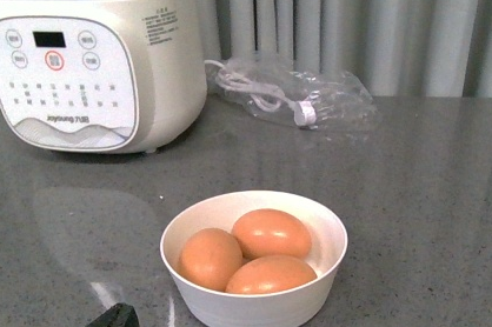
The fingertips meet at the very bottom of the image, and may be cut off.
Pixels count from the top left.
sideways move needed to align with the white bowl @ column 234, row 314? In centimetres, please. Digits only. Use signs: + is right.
-3.5
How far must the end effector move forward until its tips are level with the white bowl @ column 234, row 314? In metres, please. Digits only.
0.127
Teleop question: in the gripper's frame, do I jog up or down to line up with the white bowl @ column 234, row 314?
down
